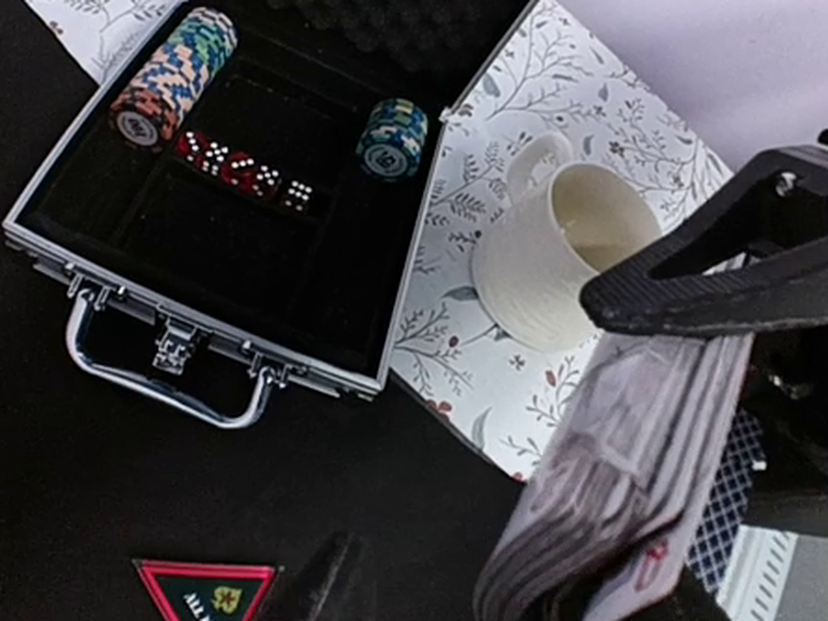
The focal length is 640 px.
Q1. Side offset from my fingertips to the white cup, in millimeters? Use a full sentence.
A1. The lateral offset of the white cup from the gripper fingertips is 33 mm to the right.

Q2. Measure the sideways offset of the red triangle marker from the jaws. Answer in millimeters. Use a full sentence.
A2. Centering the tool tip on the red triangle marker calls for a sideways translation of 127 mm to the left.

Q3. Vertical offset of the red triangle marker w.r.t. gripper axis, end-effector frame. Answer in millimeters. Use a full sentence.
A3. To line the gripper up with the red triangle marker in its own frame, it must move 158 mm down.

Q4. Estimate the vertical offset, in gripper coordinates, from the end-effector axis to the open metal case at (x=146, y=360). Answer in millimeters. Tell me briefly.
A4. Move the gripper 83 mm down.

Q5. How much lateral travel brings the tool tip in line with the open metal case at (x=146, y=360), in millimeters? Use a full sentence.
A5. For the fingers to line up with the open metal case, the hand should shift 167 mm to the left.

